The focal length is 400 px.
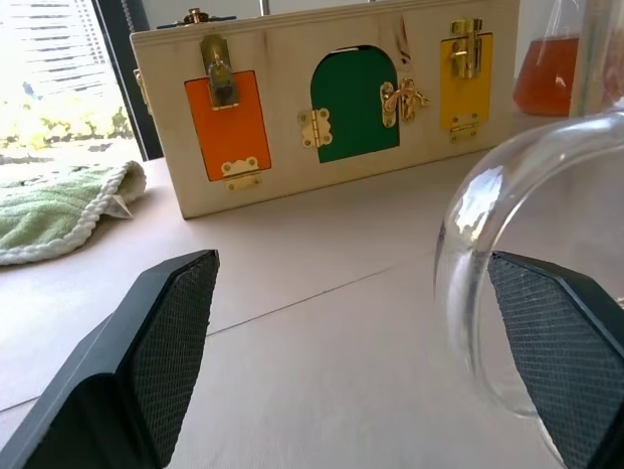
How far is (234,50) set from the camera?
0.261 meters

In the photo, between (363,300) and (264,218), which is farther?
(264,218)

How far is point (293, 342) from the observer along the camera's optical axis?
16.1cm

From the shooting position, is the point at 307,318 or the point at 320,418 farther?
the point at 307,318

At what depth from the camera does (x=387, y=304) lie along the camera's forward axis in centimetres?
17.3

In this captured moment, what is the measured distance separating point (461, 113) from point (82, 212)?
12.29 inches

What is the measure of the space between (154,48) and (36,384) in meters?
0.200

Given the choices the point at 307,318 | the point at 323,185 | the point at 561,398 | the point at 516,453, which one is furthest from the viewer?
the point at 323,185

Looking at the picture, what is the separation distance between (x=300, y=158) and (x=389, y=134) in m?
0.076

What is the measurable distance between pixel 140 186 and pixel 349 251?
241mm

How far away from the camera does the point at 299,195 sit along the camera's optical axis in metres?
0.313

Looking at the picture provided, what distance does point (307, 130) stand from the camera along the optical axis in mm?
298

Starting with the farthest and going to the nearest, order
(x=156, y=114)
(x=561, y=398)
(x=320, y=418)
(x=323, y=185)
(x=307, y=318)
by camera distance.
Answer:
1. (x=323, y=185)
2. (x=156, y=114)
3. (x=307, y=318)
4. (x=320, y=418)
5. (x=561, y=398)

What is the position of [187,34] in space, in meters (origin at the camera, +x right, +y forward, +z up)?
(-0.079, 0.249, 0.127)

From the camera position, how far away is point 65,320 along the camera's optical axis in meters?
0.200

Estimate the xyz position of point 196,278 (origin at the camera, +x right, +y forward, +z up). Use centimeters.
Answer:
(-2.6, 8.9, -1.0)

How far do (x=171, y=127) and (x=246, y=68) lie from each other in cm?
6.5

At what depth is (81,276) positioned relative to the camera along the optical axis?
0.243 meters

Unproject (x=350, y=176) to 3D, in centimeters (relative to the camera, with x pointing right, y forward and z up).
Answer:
(3.2, 32.5, 4.7)

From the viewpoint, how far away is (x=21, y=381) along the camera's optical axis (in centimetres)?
16.3

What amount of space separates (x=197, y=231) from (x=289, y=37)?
0.484 feet

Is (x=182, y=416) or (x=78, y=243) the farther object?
(x=78, y=243)

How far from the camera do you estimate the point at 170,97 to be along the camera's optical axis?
26.3 cm
